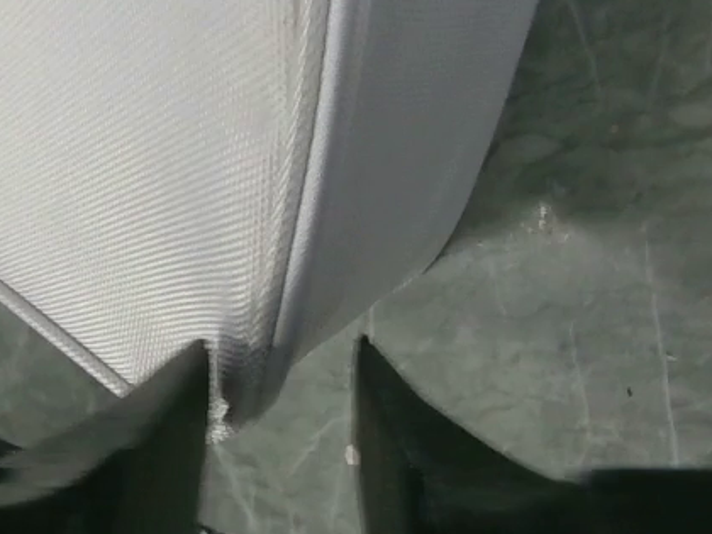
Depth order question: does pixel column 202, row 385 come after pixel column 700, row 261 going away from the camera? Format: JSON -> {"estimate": false}
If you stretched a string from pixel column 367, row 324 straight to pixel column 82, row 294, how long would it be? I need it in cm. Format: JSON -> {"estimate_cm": 10.6}
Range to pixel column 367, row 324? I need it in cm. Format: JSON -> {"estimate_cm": 23.5}
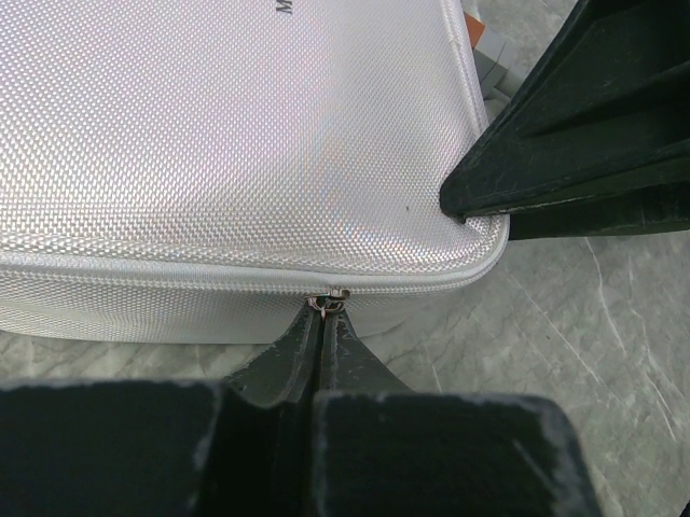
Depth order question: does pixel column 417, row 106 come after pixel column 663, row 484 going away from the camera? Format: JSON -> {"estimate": false}
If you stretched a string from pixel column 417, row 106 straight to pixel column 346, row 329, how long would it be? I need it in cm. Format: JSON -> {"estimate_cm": 9.7}
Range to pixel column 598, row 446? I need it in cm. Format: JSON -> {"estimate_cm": 23.6}
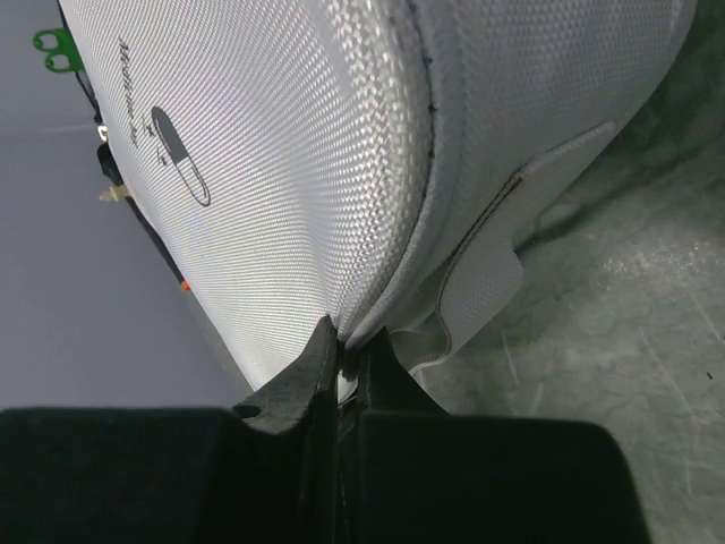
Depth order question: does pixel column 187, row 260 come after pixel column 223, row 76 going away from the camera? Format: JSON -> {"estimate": true}
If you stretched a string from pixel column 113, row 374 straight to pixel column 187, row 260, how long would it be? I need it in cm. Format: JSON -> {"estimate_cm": 66.9}
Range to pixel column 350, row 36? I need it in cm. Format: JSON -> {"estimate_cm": 7.1}
